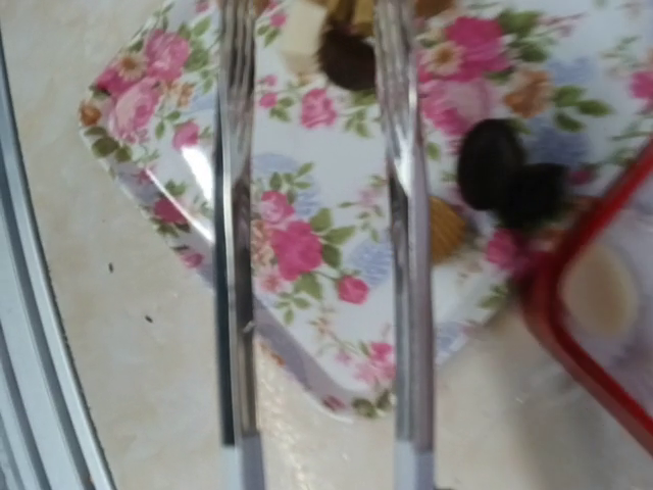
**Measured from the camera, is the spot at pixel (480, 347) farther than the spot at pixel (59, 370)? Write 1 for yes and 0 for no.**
0

